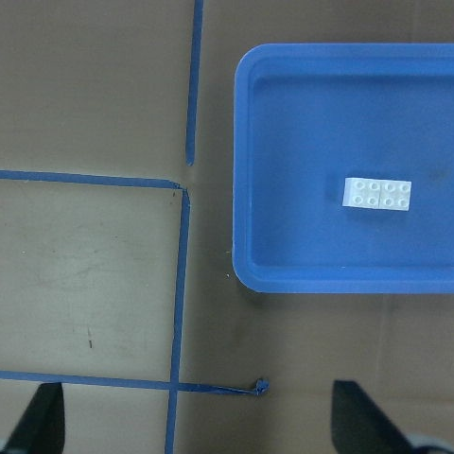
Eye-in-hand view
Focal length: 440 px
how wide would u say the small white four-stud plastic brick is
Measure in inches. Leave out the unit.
1.2
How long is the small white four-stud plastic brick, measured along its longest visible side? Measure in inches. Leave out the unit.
2.8
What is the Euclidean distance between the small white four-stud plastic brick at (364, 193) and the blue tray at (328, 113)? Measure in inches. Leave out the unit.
3.9
